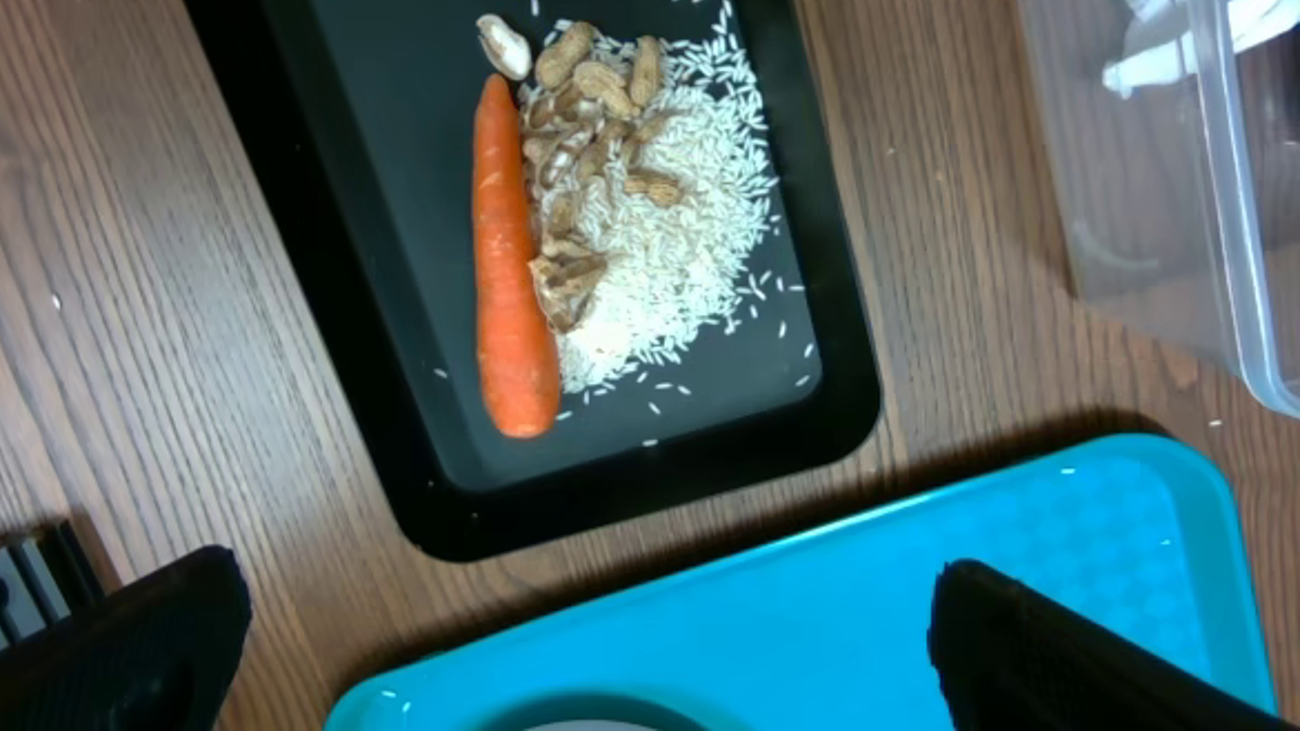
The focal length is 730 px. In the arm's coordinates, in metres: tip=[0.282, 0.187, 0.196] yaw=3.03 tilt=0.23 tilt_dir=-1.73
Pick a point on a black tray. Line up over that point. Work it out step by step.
Black tray: pixel (318, 65)
Going straight down, the gripper lands at: (586, 317)
Error right in the picture ≈ -0.102 m
Error up in the picture ≈ 0.091 m
Picture right, in the arm's axes = (cos(yaw), sin(yaw)) = (cos(3.03), sin(3.03)) = (-0.994, 0.111)
Picture up, in the arm's axes = (-sin(yaw), cos(yaw)) = (-0.111, -0.994)
Move = error right · picture right + error up · picture up = -0.102 · (-0.994, 0.111) + 0.091 · (-0.111, -0.994) = (0.091, -0.102) m
Target = tip + move = (0.282, 0.187) + (0.091, -0.102) = (0.373, 0.085) m
Length of the move = √(0.091² + (-0.102)²) = 0.137 m
Lined up before moving (within 0.02 m)? 0.137 ≥ 0.02, so no
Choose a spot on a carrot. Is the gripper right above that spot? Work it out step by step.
Carrot: pixel (516, 354)
Going straight down, the gripper lands at: (586, 317)
Error right in the picture ≈ -0.026 m
Error up in the picture ≈ -0.013 m
Picture right, in the arm's axes = (cos(yaw), sin(yaw)) = (cos(3.03), sin(3.03)) = (-0.994, 0.111)
Picture up, in the arm's axes = (-sin(yaw), cos(yaw)) = (-0.111, -0.994)
Move = error right · picture right + error up · picture up = -0.026 · (-0.994, 0.111) + (-0.013) · (-0.111, -0.994) = (0.027, 0.010) m
Target = tip + move = (0.282, 0.187) + (0.027, 0.010) = (0.309, 0.197) m
Length of the move = √(0.027² + 0.010²) = 0.029 m
Lined up (within 0.02 m)? 0.029 ≥ 0.02, so no
